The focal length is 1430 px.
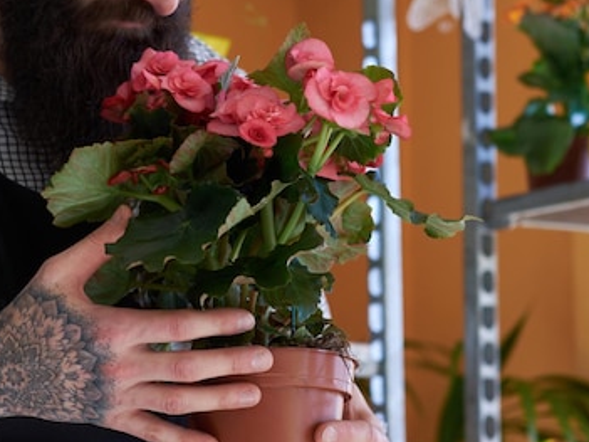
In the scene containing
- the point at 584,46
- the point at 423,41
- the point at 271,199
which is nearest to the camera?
the point at 271,199

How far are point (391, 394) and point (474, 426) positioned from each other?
0.53ft

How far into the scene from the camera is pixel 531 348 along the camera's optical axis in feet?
13.6

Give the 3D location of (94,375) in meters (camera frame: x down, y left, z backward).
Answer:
(0.13, 0.17, -1.22)

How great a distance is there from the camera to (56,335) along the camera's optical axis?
1.22 metres

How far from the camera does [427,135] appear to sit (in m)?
4.78

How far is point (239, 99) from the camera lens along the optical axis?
3.92 ft

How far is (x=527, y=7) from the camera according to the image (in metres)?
2.92

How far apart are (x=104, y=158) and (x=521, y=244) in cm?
316

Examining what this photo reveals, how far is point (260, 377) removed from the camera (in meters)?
1.25

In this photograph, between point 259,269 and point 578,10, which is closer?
point 259,269

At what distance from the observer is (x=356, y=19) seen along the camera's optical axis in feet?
17.2

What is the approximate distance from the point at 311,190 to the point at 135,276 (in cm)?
17

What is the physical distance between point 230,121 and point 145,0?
438 mm

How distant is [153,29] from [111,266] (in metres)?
0.47

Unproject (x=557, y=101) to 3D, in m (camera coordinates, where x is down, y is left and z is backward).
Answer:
(-0.22, -0.49, -2.70)

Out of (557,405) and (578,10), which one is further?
(557,405)

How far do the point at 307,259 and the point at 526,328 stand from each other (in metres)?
3.03

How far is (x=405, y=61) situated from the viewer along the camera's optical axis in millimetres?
4917

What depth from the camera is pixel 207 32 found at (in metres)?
5.47

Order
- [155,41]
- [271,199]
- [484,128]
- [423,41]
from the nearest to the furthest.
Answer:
1. [271,199]
2. [155,41]
3. [484,128]
4. [423,41]

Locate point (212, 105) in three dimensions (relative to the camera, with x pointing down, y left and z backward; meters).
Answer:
(-0.10, 0.07, -1.25)
